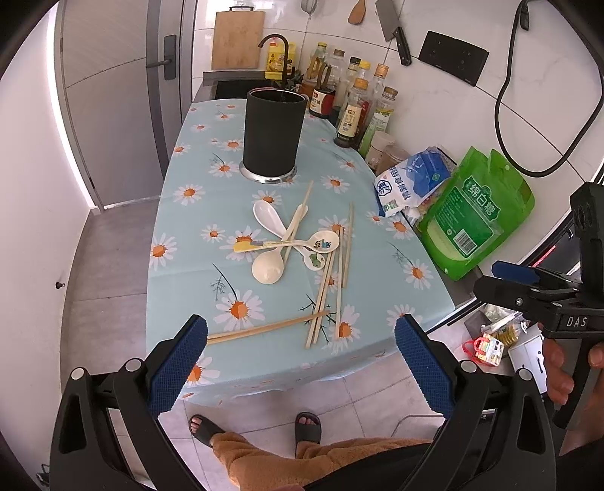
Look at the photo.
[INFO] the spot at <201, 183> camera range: 16 in
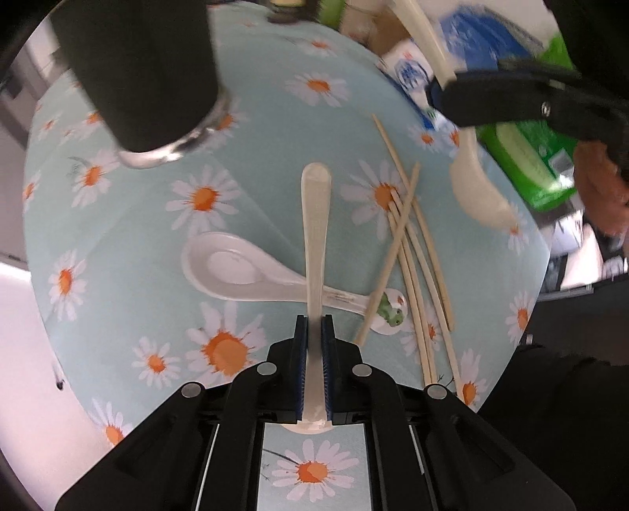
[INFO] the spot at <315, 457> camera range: 5 in
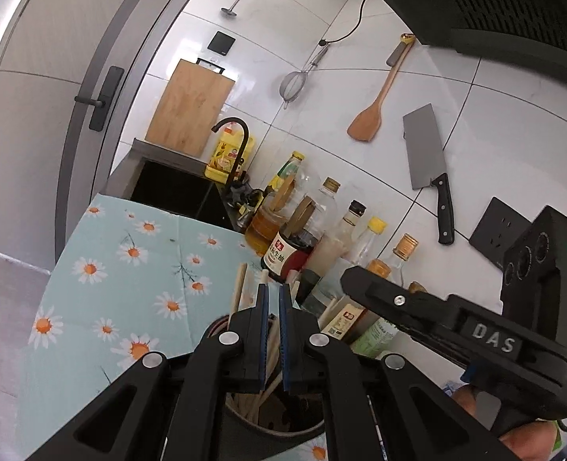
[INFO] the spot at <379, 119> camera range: 21 in
